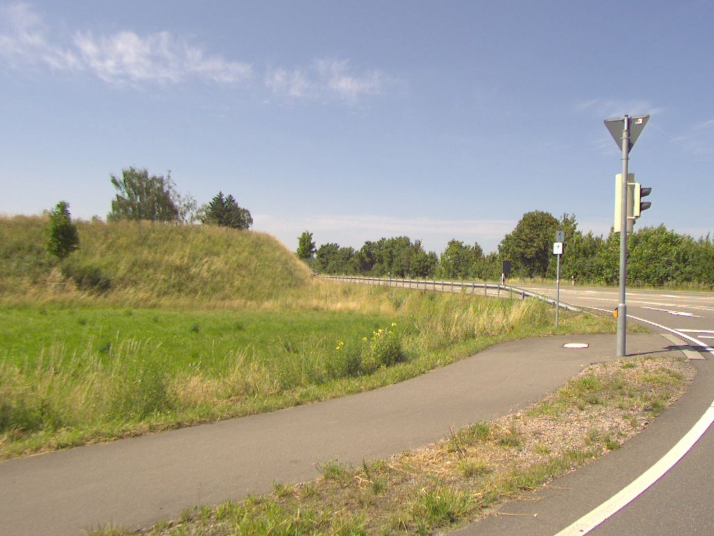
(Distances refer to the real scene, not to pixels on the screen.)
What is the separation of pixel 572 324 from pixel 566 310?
547 cm

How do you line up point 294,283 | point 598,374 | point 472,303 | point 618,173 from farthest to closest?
1. point 294,283
2. point 472,303
3. point 618,173
4. point 598,374

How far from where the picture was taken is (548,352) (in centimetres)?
1175

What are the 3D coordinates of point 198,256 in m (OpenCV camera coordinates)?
(-13.68, -0.96, 50.71)

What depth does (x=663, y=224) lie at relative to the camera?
2136 inches

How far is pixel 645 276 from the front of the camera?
5363 centimetres

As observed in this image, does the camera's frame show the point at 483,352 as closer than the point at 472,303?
Yes

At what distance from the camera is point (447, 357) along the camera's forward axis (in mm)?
11529

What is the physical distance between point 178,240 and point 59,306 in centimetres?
1496

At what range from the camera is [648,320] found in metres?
17.5

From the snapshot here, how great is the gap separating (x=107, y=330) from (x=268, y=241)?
38.2m

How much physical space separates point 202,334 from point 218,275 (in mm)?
25358

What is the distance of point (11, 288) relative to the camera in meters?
39.0

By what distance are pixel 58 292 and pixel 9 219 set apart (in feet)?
31.7

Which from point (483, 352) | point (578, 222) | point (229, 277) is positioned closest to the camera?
point (483, 352)

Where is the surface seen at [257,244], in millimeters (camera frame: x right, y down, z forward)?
(-10228, -2316, 60350)

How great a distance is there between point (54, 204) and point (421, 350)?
123 ft

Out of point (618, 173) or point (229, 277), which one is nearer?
point (618, 173)

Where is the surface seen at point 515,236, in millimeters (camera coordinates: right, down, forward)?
(20825, -3882, 75509)

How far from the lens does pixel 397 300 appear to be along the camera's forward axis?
1636 inches

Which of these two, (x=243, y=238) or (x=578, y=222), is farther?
(x=578, y=222)

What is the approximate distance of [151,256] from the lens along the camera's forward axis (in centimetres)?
4838

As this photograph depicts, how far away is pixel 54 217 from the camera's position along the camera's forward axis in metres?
41.4
